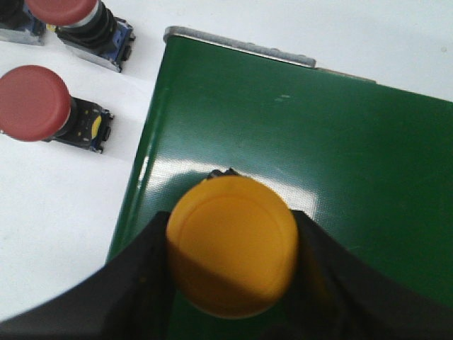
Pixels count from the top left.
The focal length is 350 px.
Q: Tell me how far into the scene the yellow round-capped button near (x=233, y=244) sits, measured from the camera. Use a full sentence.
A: In camera coordinates, the yellow round-capped button near (x=233, y=244) has a depth of 9.9 centimetres.
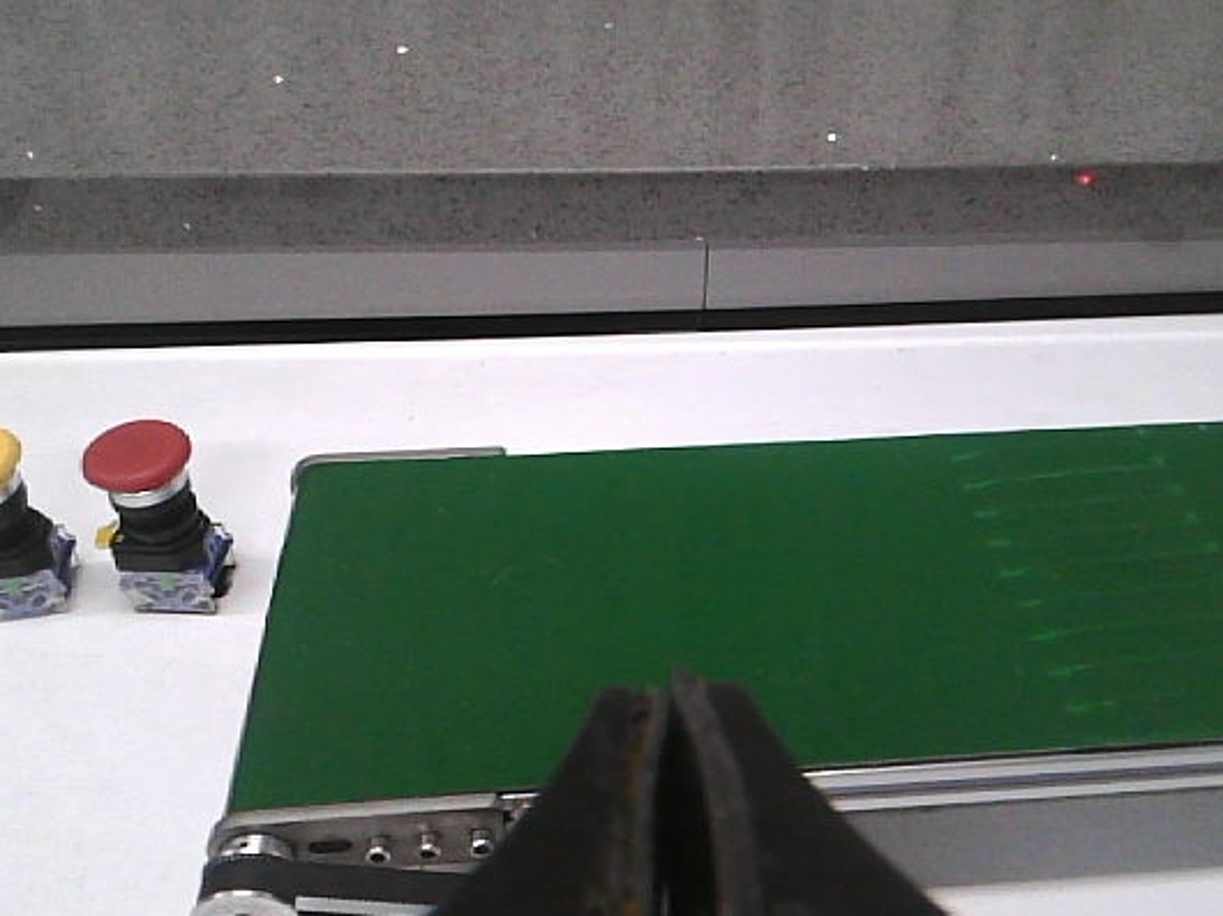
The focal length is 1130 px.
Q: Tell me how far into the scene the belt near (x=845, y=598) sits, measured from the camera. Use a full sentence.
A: In camera coordinates, the belt near (x=845, y=598) has a depth of 38.2 centimetres.
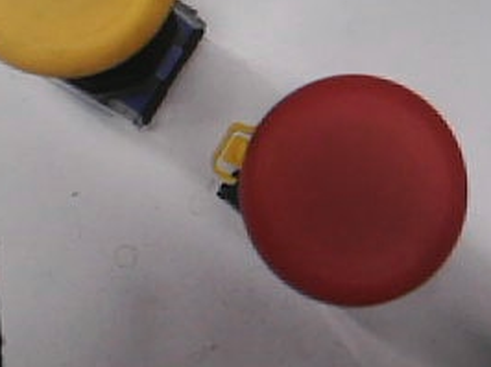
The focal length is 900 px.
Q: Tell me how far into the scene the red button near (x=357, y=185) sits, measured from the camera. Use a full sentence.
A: In camera coordinates, the red button near (x=357, y=185) has a depth of 15.0 centimetres.
